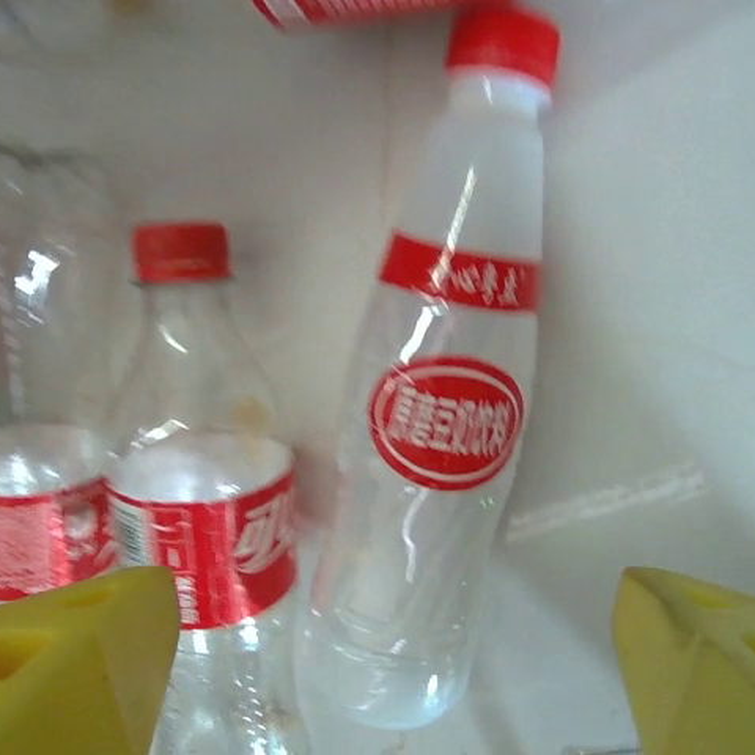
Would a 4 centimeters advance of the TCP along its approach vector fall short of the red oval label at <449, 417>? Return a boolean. true
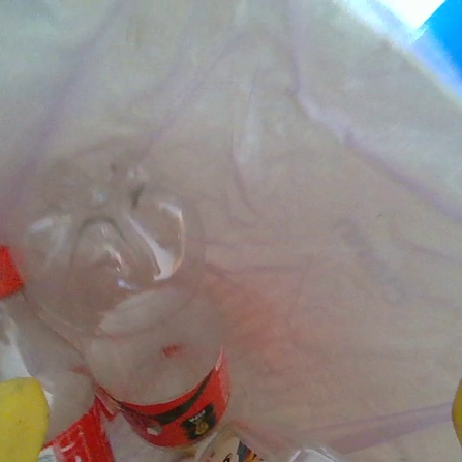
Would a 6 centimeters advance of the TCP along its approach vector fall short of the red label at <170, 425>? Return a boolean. true
